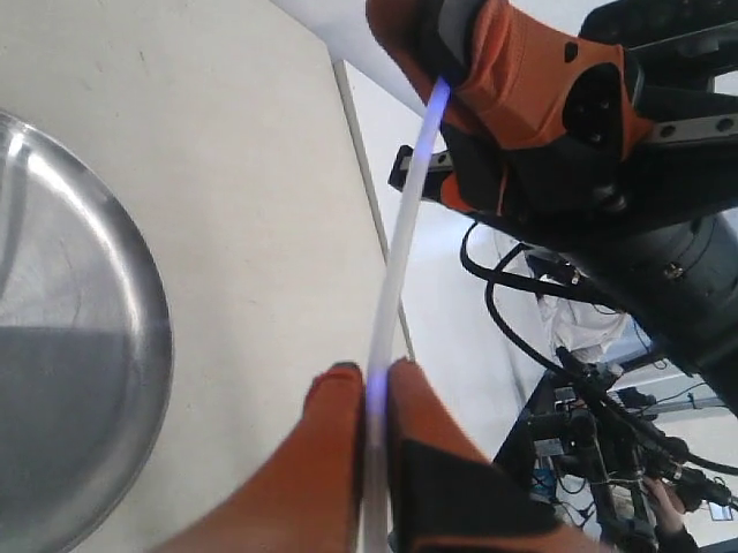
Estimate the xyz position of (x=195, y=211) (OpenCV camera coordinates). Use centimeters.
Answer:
(-15.1, -3.5, 50.3)

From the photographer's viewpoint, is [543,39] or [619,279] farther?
[619,279]

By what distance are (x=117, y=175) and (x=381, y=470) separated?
39.7 cm

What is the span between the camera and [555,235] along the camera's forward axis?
9.28 inches

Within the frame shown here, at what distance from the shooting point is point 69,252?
0.371m

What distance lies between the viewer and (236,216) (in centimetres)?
55.6

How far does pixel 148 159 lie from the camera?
470 mm

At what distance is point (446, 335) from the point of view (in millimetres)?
1016

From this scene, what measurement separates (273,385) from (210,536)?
0.485 metres

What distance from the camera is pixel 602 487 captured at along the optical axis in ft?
4.335

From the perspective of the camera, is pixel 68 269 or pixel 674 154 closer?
pixel 674 154

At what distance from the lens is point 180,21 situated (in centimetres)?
57.3

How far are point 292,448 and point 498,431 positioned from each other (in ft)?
3.774

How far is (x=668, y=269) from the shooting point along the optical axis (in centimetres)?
24.0

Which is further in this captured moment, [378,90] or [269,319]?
[378,90]

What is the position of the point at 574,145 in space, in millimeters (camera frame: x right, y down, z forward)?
(71, -36, 194)

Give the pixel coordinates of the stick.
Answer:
[404, 230]

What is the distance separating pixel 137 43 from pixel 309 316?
0.313m
